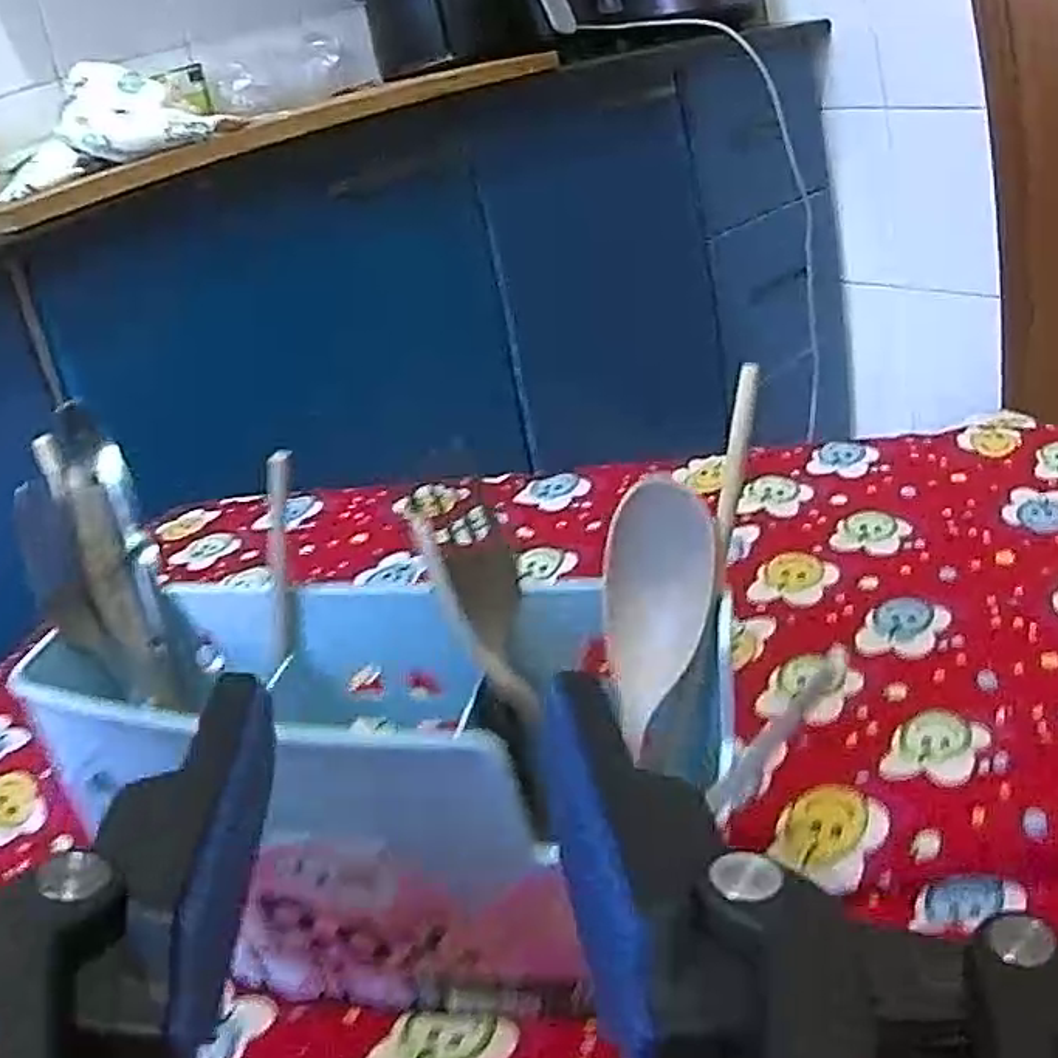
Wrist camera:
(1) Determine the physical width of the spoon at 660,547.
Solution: approximately 26 millimetres
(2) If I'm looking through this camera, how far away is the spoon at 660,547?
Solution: approximately 224 millimetres
